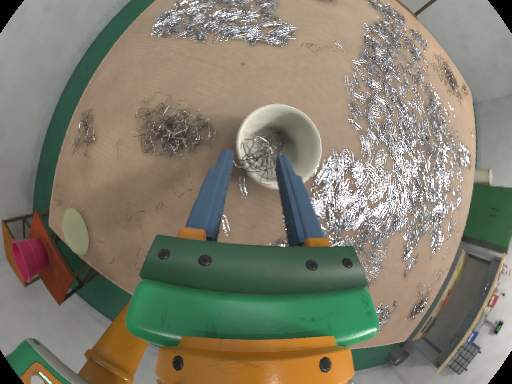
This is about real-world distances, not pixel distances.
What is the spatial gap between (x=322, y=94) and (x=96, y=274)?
1.64 metres

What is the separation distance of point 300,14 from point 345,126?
0.889 feet

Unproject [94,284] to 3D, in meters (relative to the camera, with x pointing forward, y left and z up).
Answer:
(0.953, 1.364, -0.781)

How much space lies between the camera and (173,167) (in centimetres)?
24.7

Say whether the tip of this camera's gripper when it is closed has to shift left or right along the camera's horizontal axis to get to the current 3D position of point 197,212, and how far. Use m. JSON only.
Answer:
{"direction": "left", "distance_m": 0.029}

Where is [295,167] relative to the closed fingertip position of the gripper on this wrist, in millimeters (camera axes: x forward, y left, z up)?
(78, -55, 4)

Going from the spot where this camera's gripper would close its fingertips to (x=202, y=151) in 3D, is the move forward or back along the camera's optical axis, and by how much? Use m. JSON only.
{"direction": "forward", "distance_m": 0.084}

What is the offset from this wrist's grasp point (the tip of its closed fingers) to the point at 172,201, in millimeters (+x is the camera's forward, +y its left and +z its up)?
(84, 123, -44)

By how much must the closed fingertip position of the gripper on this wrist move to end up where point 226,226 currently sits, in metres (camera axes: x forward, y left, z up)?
(0.095, 0.042, -0.080)

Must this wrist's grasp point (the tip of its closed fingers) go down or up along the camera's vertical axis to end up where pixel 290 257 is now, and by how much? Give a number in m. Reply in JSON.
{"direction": "down", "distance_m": 0.053}

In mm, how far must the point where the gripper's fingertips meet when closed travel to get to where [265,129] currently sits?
107

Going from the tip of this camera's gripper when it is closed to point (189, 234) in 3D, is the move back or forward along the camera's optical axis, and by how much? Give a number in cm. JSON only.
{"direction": "back", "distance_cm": 9.2}

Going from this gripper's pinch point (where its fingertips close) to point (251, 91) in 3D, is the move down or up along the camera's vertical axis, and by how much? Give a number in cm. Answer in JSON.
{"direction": "up", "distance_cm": 12.5}

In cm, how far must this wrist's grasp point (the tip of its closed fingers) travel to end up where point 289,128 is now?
9.9

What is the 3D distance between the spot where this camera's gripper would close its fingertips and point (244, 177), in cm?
9.4

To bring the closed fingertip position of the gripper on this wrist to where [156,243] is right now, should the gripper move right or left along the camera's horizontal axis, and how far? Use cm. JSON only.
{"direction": "left", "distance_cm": 3.6}

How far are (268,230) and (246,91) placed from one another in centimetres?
21.5

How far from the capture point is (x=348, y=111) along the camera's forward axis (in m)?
0.27

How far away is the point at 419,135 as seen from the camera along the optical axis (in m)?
0.29

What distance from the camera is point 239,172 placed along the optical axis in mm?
257
